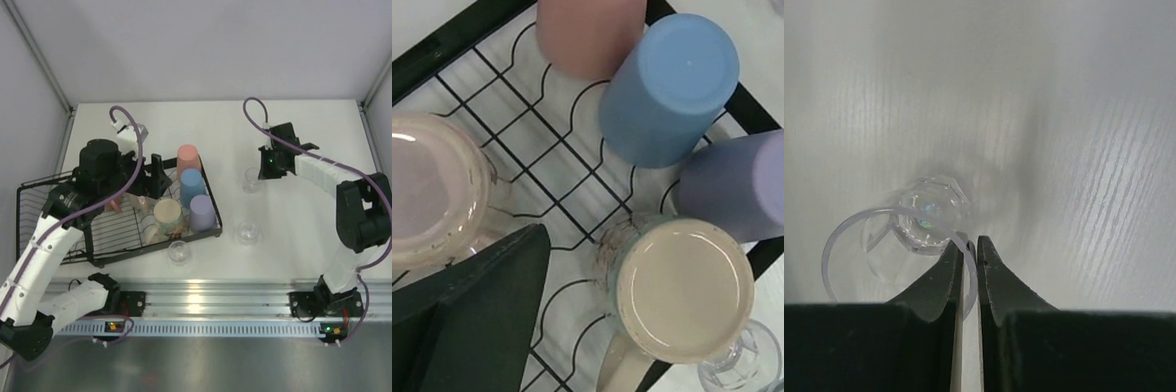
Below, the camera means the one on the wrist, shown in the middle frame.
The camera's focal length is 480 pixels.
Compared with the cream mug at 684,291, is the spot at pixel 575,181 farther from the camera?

Yep

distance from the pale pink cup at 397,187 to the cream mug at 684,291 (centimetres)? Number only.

15.8

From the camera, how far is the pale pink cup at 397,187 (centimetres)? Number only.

26.7

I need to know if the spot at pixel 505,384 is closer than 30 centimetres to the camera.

Yep

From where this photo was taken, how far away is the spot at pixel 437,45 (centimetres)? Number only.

36.4

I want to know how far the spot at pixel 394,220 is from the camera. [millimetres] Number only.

266

